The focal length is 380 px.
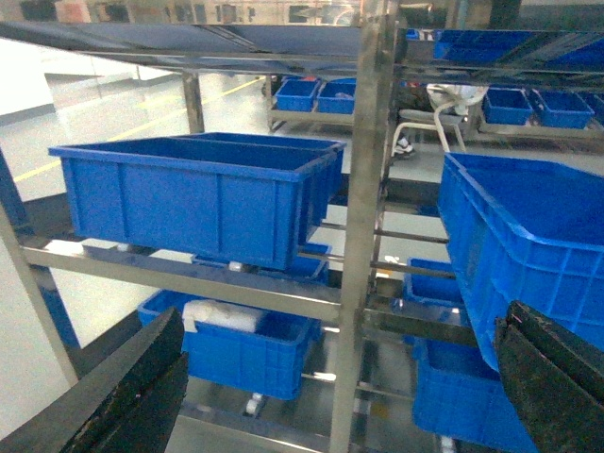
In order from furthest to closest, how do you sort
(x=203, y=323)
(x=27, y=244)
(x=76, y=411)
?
1. (x=203, y=323)
2. (x=27, y=244)
3. (x=76, y=411)

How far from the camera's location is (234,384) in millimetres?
923

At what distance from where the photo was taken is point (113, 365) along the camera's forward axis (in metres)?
0.077

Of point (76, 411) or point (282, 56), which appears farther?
point (282, 56)

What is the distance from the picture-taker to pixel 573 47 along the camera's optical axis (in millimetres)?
478

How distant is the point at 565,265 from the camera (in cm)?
36.2

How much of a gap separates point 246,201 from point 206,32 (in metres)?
0.246

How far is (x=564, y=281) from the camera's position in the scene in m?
0.371

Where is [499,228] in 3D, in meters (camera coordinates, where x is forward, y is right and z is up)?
(0.451, 0.223, 0.008)

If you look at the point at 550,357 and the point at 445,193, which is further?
the point at 445,193

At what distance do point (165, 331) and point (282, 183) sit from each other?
51.4 cm

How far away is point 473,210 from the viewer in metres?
0.614

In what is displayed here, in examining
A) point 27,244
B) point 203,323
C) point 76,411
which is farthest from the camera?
point 203,323

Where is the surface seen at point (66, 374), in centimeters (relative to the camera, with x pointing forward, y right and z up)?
(89.0, -57.3, -32.7)

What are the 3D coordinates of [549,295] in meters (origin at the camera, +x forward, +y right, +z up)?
(0.379, 0.238, -0.061)

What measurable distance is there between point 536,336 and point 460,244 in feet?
2.052

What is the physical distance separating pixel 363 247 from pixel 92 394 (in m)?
0.463

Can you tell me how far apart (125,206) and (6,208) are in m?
0.215

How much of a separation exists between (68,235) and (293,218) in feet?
1.616

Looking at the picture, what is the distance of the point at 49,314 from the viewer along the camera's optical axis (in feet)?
2.608

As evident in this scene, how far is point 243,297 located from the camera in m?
0.618

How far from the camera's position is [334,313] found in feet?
1.933

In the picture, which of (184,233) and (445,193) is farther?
(445,193)
